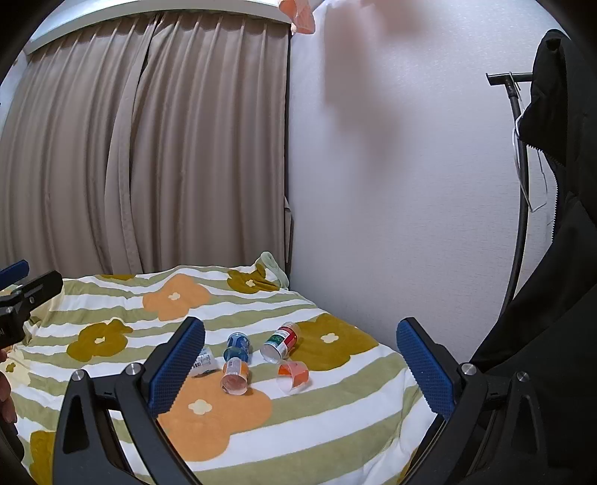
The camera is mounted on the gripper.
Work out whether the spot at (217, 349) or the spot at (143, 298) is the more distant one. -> the spot at (143, 298)
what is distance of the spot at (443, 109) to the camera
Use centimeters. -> approximately 39.9 centimetres
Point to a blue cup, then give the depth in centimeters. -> (236, 347), 47.2 centimetres
